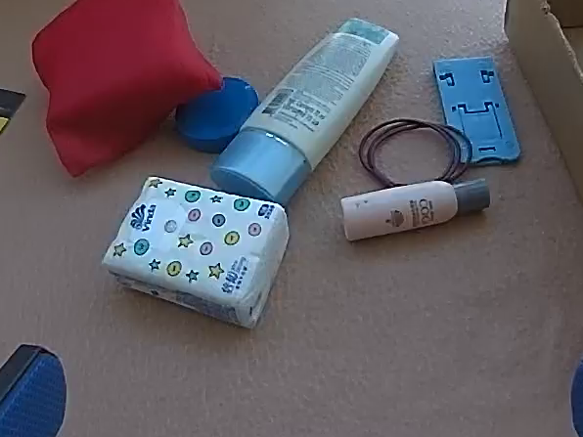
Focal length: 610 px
[request] In top-left-origin pixel coordinates, would checking whether the y of the lotion tube is below the y of the tissue pack numerically return true?
[reply] yes
[request] If I push the tissue pack from its right side, will it move away from the centre or toward the centre of the photo?
[reply] away from the centre
[request] In a photo editor, should I drag the tissue pack right or left to bring it horizontally closer to the small white bottle at (412, 209)?
[reply] right
[request] Which side of the small white bottle at (412, 209), left or right from the camera's view, is nearer to the lotion tube for a hand to reach in?
[reply] left
